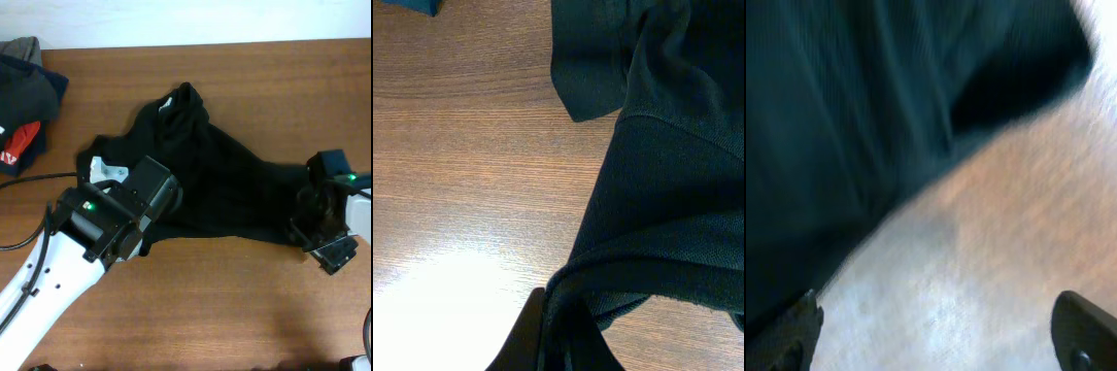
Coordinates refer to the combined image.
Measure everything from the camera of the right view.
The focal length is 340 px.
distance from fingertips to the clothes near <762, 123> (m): 0.077
